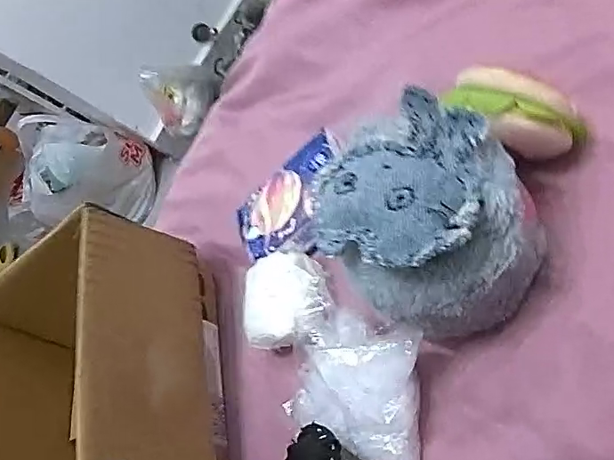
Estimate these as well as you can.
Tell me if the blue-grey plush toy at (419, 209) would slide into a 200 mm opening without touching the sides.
Yes.
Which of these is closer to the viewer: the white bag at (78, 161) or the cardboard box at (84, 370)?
The cardboard box.
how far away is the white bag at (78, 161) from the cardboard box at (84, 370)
1076 mm.
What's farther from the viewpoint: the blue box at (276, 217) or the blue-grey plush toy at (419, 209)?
The blue box.
